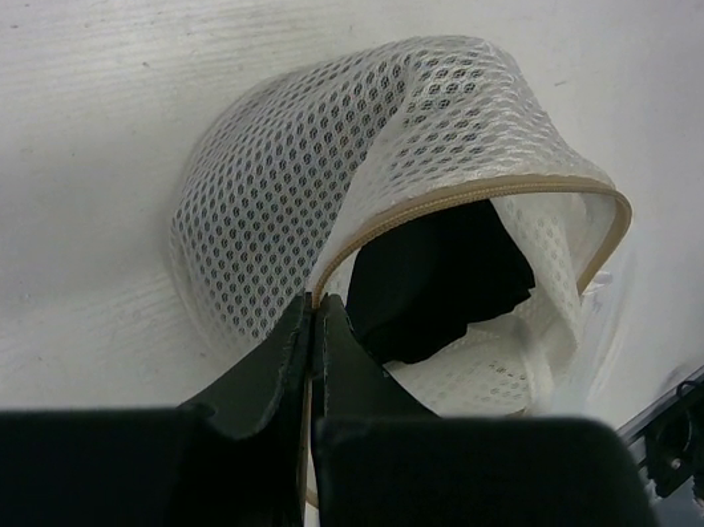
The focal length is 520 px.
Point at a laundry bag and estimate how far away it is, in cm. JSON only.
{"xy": [400, 178], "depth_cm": 14.6}
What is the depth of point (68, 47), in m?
0.190
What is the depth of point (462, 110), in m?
0.158
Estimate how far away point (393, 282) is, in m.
0.246
